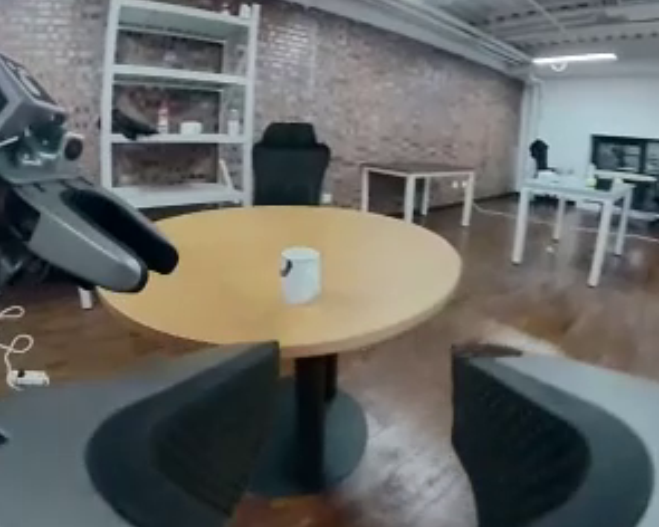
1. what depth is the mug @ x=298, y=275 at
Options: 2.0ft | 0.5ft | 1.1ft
2.0ft
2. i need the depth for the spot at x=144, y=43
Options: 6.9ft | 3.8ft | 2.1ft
6.9ft
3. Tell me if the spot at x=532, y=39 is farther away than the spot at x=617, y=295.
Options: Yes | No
Yes
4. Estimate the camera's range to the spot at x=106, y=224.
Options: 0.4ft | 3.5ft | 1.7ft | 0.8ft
0.8ft
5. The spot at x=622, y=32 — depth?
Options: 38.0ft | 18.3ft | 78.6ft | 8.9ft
8.9ft
